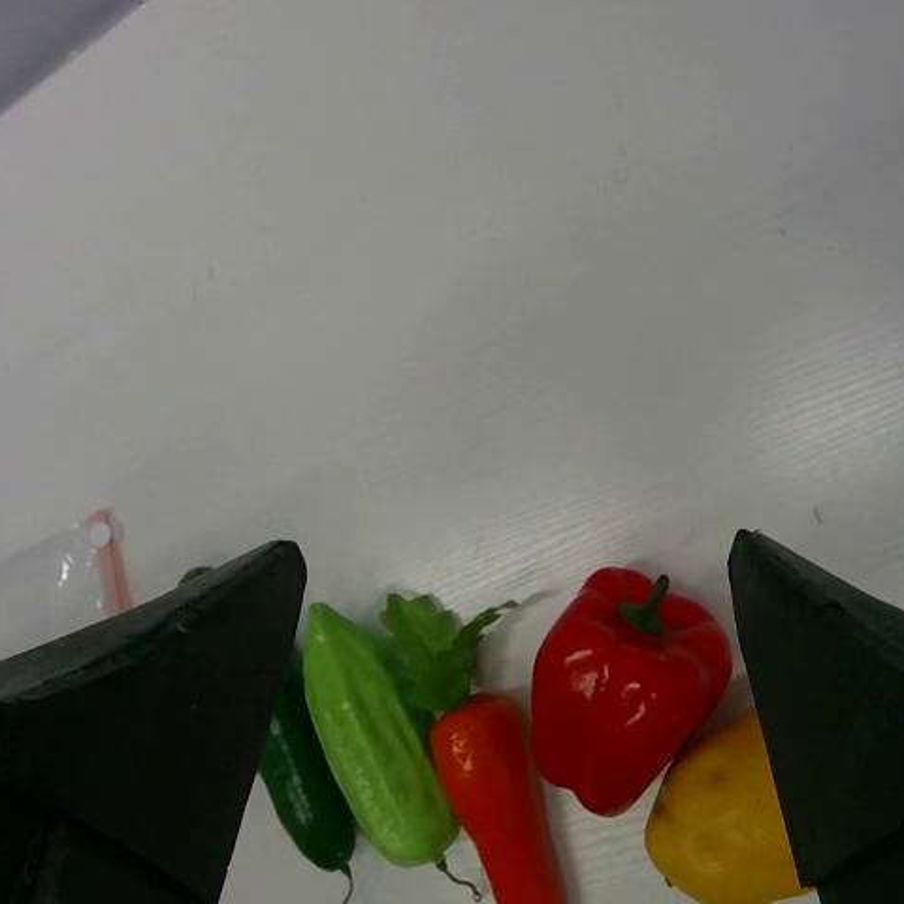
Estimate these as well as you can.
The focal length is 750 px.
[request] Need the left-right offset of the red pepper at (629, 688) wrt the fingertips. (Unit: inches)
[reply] Right: 1.5 inches.
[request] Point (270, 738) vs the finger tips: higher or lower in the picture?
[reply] Lower.
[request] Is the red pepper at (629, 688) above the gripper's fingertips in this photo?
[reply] No.
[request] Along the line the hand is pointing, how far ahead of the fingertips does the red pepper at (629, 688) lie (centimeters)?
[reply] 3.2 centimeters.
